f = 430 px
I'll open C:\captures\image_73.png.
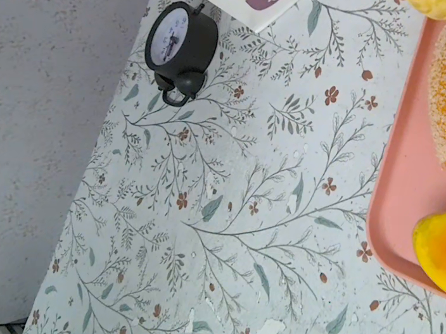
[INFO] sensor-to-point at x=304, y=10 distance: 16.8 inches
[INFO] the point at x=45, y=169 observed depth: 28.7 inches
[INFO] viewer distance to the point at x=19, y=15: 26.2 inches
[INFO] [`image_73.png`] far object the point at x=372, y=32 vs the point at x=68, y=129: the point at x=68, y=129
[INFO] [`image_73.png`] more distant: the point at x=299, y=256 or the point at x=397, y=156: the point at x=299, y=256
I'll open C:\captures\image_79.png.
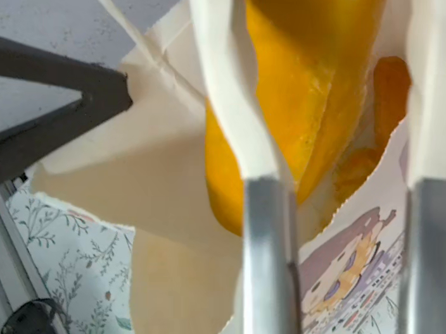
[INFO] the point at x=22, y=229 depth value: 23.5 inches
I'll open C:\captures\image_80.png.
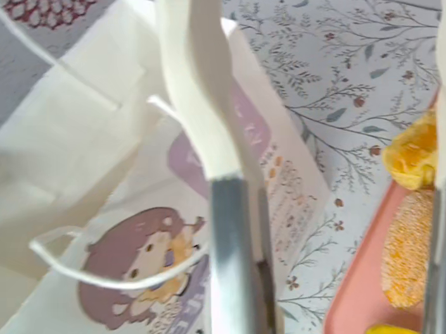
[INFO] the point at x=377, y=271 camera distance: 16.8 inches
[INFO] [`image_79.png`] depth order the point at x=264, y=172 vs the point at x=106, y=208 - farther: the point at x=106, y=208
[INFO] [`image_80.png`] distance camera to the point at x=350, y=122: 20.7 inches
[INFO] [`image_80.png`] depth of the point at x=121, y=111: 14.9 inches
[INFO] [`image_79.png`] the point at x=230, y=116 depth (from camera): 3.0 inches
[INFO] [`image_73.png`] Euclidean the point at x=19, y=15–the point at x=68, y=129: 6.4 inches
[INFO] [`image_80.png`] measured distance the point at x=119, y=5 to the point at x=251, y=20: 15.1 inches
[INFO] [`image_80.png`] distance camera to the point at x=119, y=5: 13.6 inches
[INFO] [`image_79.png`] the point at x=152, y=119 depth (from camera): 8.8 inches
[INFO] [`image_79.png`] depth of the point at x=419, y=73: 2.7 inches
